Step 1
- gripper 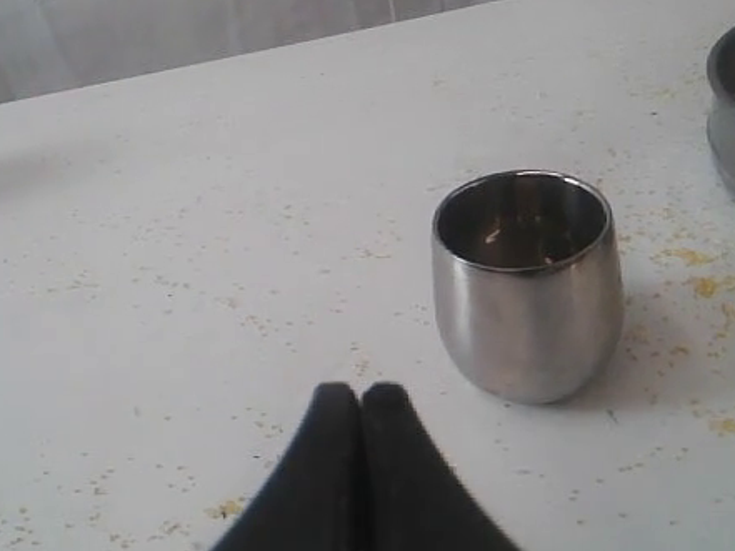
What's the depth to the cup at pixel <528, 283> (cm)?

28.3 centimeters

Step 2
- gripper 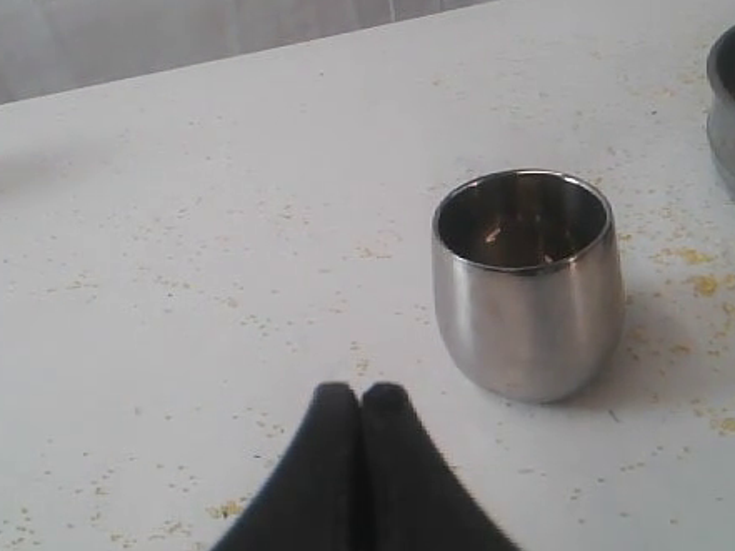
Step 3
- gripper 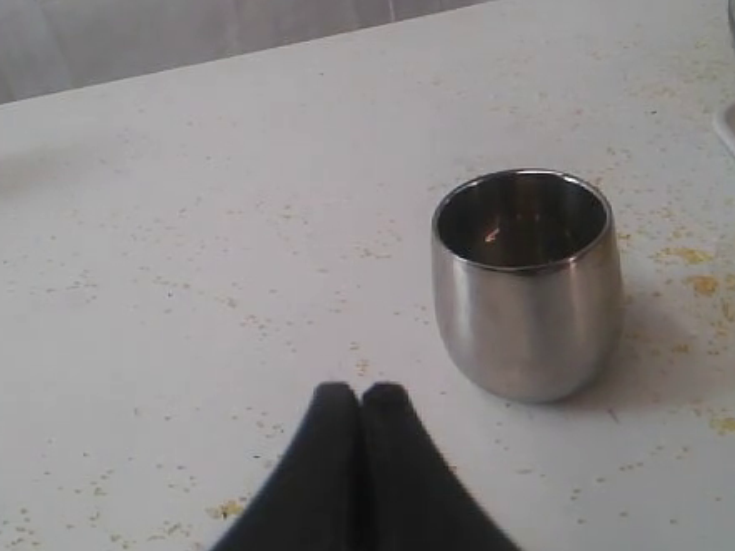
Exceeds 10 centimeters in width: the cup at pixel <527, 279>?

no

